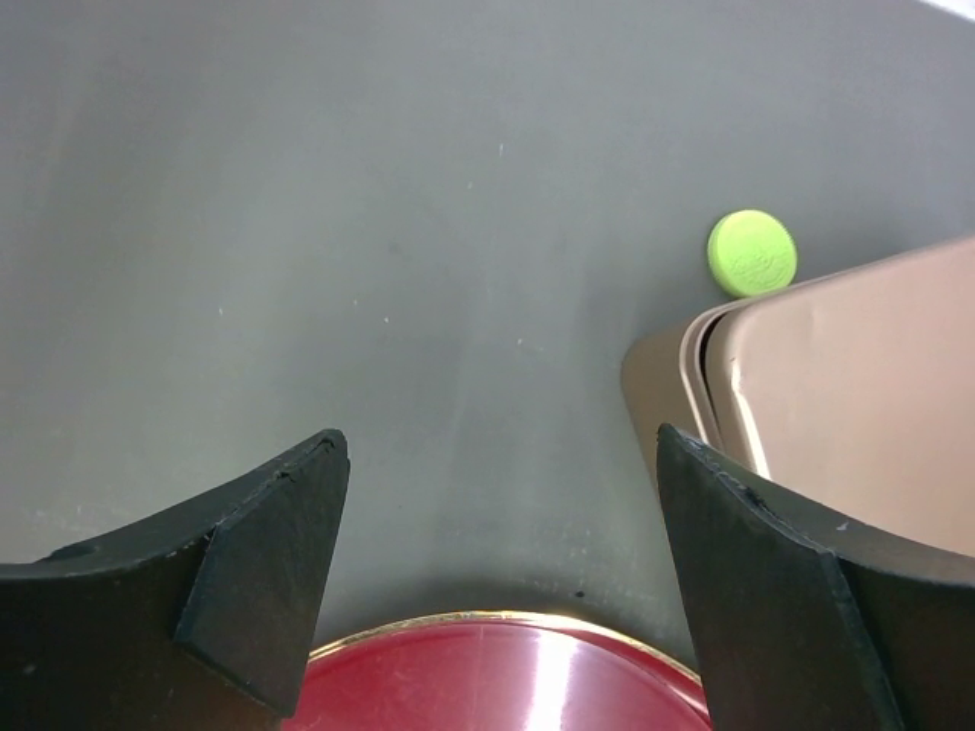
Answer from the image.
Which direction, left or right, aligns the end effector with the stray green cookie? Right.
The tan box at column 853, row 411: nearer than 20 cm to the end effector's fingertips? Yes or no? Yes.
gripper pushed 6.8 cm where it points... still short of the stray green cookie? Yes or no? Yes.
